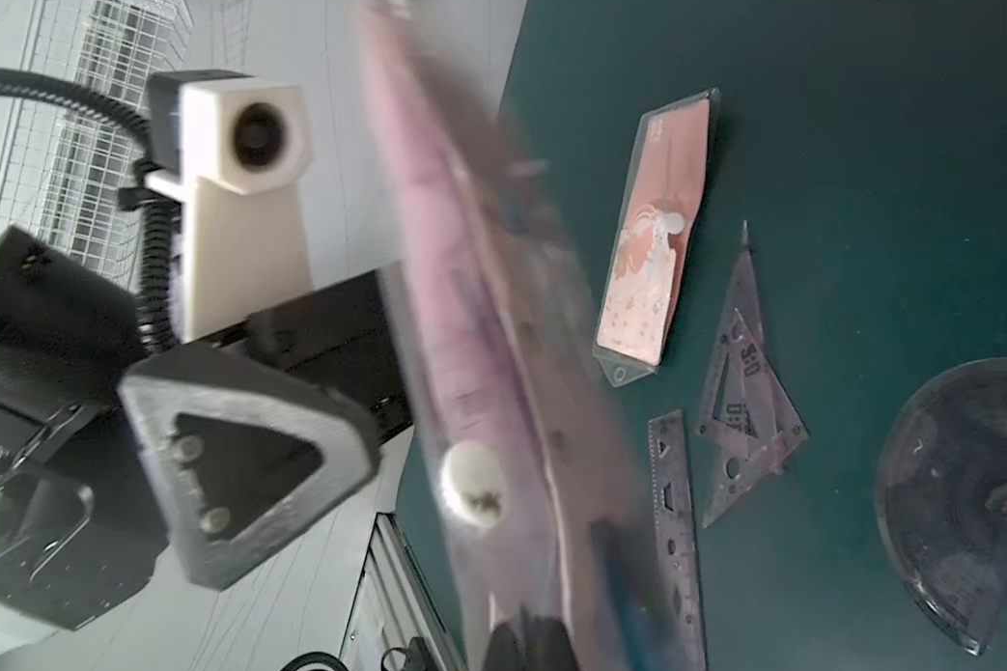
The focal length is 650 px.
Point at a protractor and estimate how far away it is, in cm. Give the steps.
Position in the image: (975, 497)
Edge pixels: (917, 603), (1002, 357)
Span in pixels = √((1002 - 917)² + (603 - 357)²) = 260 px
True span ≈ 9.2 cm
Distance = focal length · true span / span in pixels = 650 · 9.2 / 260 = 23.0 cm
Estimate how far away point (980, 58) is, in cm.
27.5
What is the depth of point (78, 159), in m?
0.596
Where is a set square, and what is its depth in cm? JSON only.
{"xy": [744, 397], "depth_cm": 34.0}
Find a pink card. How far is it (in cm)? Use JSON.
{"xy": [660, 237], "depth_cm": 41.3}
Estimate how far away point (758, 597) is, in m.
0.306
